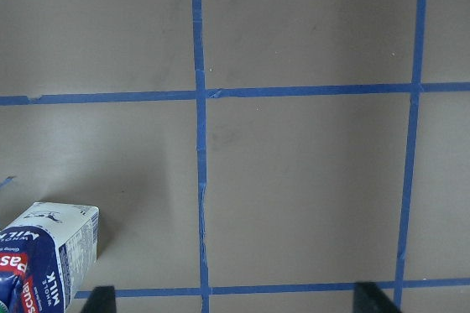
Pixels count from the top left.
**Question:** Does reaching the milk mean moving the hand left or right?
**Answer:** Left.

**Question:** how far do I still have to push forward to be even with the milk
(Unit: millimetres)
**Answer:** ~133 millimetres.

